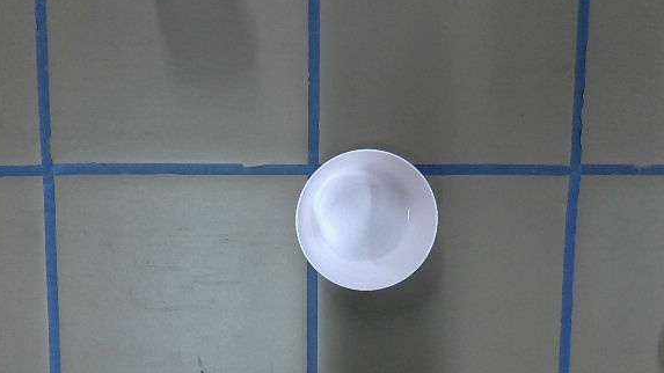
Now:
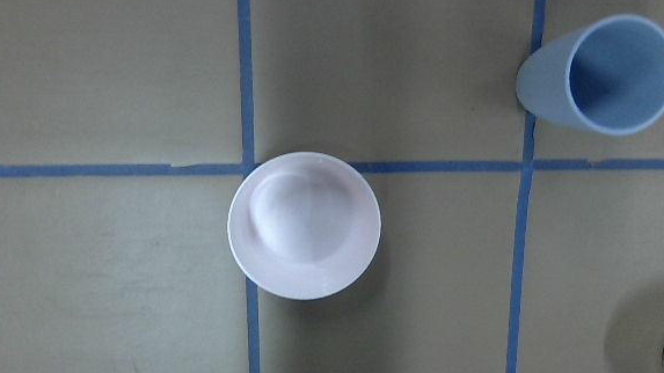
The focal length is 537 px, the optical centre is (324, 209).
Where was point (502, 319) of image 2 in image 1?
[555, 321]
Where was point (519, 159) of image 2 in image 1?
[567, 163]
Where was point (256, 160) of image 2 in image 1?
[320, 161]
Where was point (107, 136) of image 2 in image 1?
[187, 138]
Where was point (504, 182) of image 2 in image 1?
[554, 185]
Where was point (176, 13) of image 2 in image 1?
[254, 30]
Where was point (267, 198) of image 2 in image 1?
[329, 197]
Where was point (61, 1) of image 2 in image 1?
[155, 20]
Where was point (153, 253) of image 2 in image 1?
[222, 247]
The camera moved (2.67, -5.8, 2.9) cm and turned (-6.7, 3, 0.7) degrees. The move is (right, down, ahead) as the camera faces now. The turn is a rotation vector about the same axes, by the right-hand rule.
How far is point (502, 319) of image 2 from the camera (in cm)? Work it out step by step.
Match in image 1: (555, 321)
Lens distortion: small
With the camera's turn undone = (555, 321) rotated by (6.7, -3, -0.7) degrees = (520, 253)
Shift in y = 253 - 319 = -66 px
Pixels from centre = 253 - 209 = 44 px
Depth = (focal length * move down - pixels from centre * move ahead) / shift = (537 * (-5.8) - 44 * 2.9) / (-66) = (-3114.6 - 127.6) / (-66) = -3242.2 / (-66) = 49.1 cm
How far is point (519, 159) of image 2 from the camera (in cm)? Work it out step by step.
Match in image 1: (567, 163)
Lens distortion: small
With the camera's turn undone = (567, 163) rotated by (6.7, -3, -0.7) degrees = (537, 98)
Shift in y = 98 - 159 = -61 px
Pixels from centre = 98 - 209 = -111 px
Depth = (focal length * move down - pixels from centre * move ahead) / shift = (537 * (-5.8) - (-111) * 2.9) / (-61) = (-3114.6 - (-321.9)) / (-61) = -2792.7 / (-61) = 45.8 cm
